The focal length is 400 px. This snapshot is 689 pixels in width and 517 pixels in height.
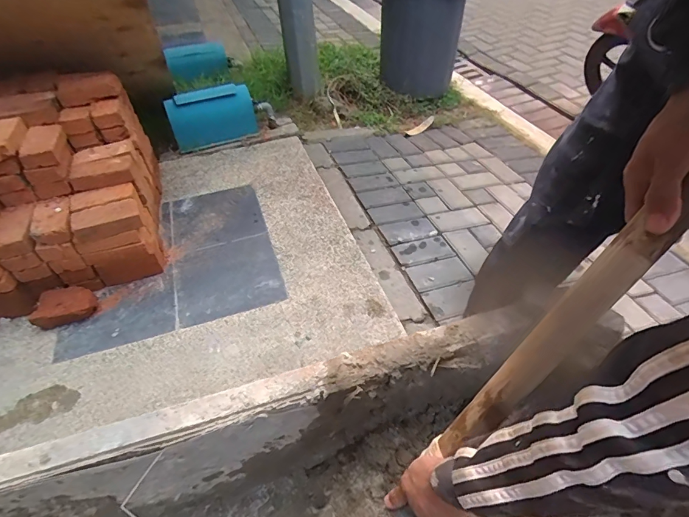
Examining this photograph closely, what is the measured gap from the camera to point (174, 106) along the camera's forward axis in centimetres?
164.5

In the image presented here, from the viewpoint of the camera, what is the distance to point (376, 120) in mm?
2002

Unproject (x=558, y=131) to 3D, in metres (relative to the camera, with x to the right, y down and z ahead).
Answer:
(1.112, -0.658, 2.088)

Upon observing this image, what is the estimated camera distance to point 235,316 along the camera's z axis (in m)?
1.091

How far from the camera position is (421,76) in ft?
6.948

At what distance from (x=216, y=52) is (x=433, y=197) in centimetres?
168.0

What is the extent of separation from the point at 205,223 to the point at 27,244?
50.5 cm

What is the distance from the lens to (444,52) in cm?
209.9

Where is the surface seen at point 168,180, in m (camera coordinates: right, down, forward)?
(-0.691, -0.305, 1.581)

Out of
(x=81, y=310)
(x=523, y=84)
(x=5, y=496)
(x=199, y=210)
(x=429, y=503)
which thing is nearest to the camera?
(x=429, y=503)

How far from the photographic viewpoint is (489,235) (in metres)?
1.345

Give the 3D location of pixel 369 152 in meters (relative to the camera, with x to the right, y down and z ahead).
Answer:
(0.109, -0.464, 1.758)

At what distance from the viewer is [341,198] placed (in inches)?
57.91

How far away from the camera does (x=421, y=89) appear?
6.975 ft

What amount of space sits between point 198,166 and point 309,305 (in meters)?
0.887

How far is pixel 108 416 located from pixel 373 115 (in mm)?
1708

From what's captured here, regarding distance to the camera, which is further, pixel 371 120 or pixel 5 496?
pixel 371 120

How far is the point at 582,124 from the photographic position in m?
0.519

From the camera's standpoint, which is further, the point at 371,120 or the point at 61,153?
the point at 371,120

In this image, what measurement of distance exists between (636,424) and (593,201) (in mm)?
367

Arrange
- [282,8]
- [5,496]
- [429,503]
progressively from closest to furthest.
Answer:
[429,503] < [5,496] < [282,8]

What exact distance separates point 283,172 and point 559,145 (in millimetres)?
1201
